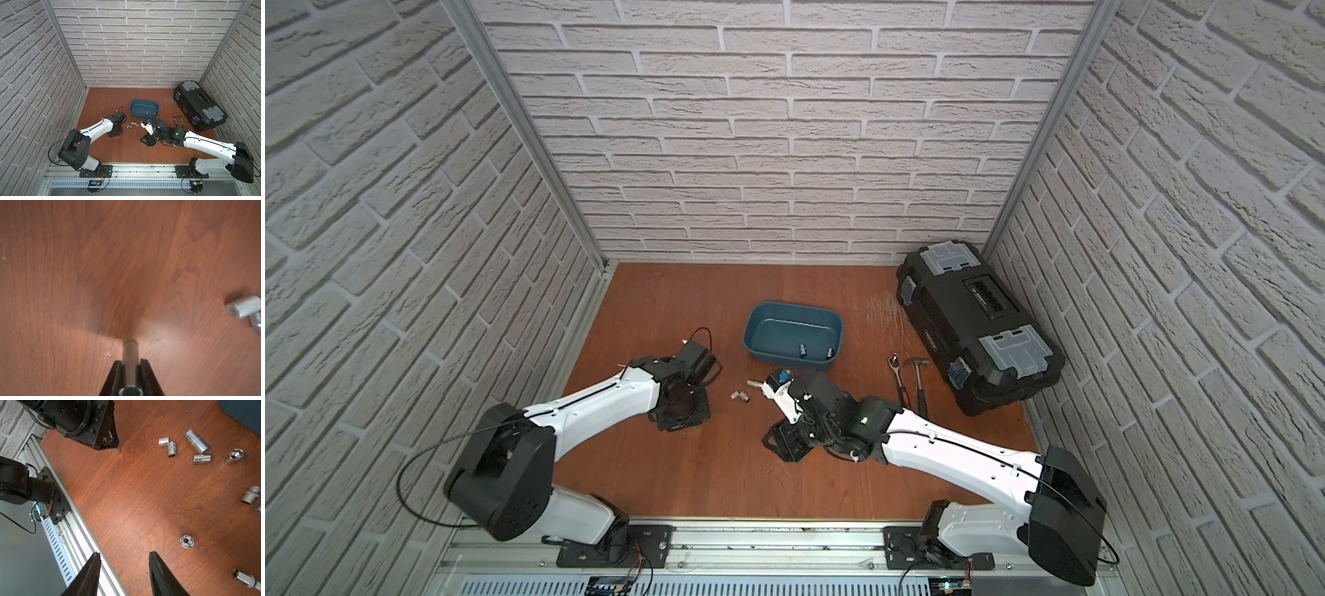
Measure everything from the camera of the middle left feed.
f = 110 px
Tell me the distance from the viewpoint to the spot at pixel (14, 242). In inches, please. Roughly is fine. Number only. 4
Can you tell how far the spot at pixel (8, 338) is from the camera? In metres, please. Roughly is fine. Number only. 0.13
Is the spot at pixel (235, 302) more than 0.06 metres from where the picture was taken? Yes.
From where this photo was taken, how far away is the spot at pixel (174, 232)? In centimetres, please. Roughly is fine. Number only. 9
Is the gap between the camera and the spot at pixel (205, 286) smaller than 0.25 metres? Yes.
